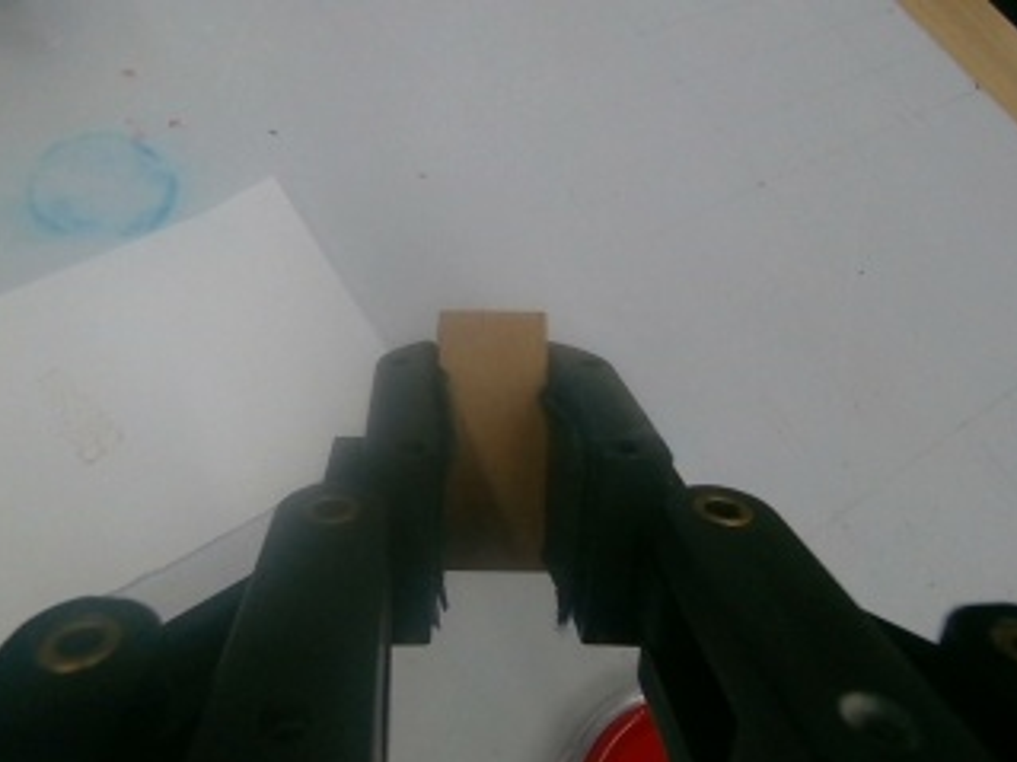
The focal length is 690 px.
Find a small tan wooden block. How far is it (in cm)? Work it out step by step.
Pixel: (492, 396)
Endpoints: (494, 310), (494, 569)
Apparent size = 569 − 310 = 259 px
Real size ≈ 3.7 cm
Distance from the camera = focal length × real size ÷ apparent size = 690 × 3.7 ÷ 259 = 9.9 cm
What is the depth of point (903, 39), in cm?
33.6
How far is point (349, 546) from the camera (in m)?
0.07
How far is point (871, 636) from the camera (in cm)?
5.6
